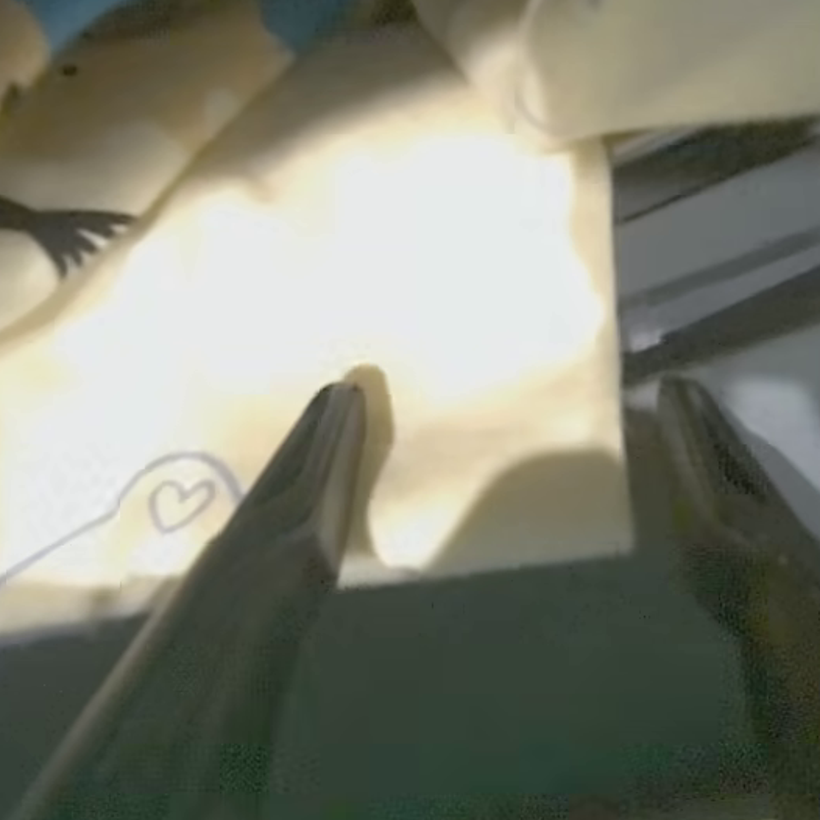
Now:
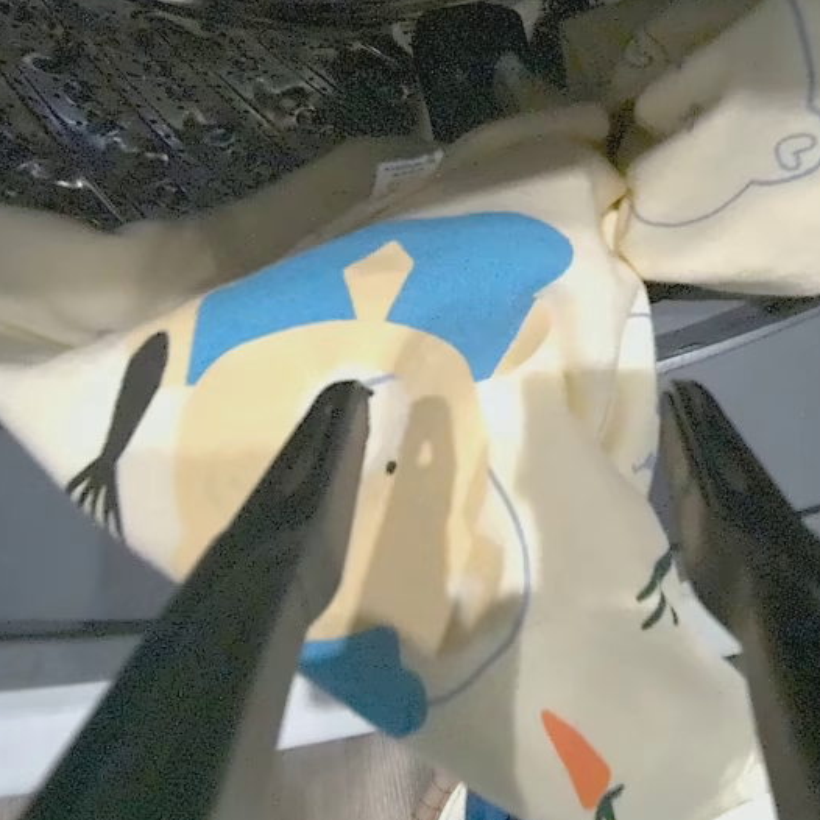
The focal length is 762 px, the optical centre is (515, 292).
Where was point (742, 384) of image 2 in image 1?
out of view
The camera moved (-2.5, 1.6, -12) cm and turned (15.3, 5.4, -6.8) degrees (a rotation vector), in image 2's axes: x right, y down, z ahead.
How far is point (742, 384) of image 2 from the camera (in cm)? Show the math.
Same point in image 1: out of view, so can't triangulate
Estimated depth ~ 19.9 cm
